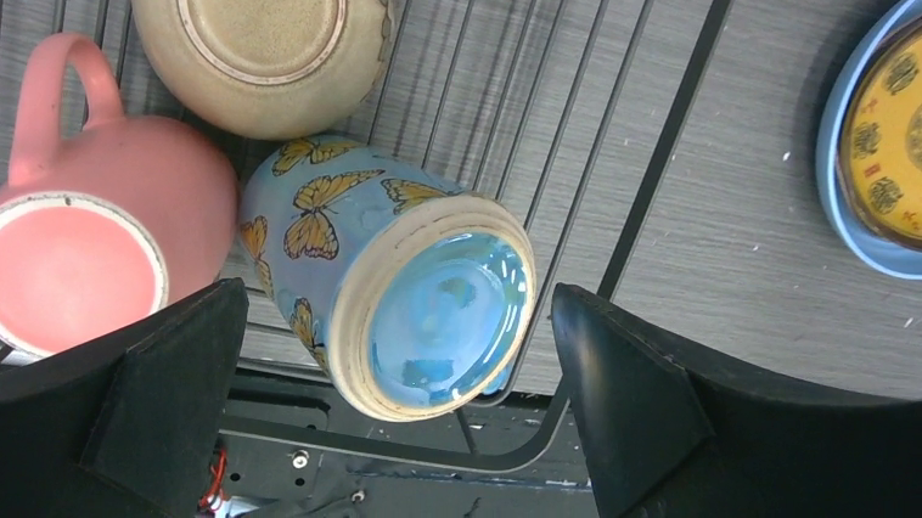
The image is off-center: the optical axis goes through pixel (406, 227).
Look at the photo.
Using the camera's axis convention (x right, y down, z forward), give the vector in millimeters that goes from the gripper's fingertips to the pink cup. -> -90, -15, 8
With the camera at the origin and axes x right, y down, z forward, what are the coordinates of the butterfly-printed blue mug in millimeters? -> -1, 18, 158
